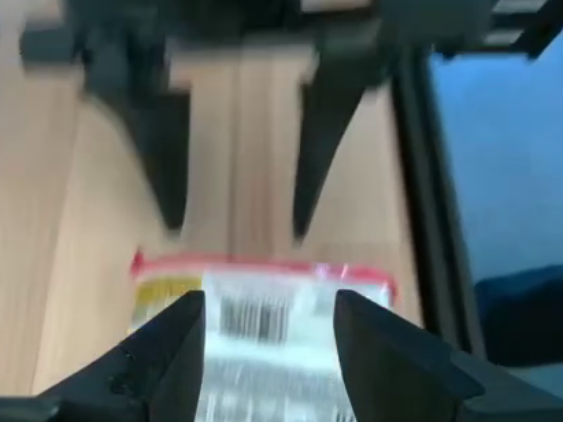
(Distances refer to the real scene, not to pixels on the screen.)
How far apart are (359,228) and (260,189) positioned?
5.8cm

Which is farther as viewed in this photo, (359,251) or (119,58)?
(359,251)

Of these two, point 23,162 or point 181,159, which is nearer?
point 181,159

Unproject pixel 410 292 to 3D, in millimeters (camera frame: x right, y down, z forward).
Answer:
(65, 42, 234)

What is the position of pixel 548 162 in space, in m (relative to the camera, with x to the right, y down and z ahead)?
(0.691, -0.125, 1.251)

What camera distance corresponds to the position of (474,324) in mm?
224

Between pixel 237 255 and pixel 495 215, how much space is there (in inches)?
43.02

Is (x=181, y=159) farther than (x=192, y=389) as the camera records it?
Yes

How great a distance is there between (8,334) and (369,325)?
203mm

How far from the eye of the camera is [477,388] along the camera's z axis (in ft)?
0.209

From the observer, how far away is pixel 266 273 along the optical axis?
0.226 metres

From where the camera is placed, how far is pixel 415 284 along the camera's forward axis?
237 mm

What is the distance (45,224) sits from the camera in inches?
9.18

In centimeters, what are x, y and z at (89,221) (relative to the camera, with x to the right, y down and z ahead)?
(-10.7, 0.6, 23.5)

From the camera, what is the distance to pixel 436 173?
0.257 metres

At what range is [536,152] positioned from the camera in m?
1.261

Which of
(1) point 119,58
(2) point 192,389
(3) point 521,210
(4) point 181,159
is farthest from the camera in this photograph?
(3) point 521,210

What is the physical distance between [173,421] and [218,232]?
0.560 feet

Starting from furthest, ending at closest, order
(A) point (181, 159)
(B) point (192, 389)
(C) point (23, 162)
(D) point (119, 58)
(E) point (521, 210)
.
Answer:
(E) point (521, 210), (C) point (23, 162), (A) point (181, 159), (D) point (119, 58), (B) point (192, 389)

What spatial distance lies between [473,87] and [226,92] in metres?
1.234

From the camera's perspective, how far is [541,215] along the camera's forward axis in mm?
1185

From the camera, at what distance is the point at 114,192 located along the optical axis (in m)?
0.243
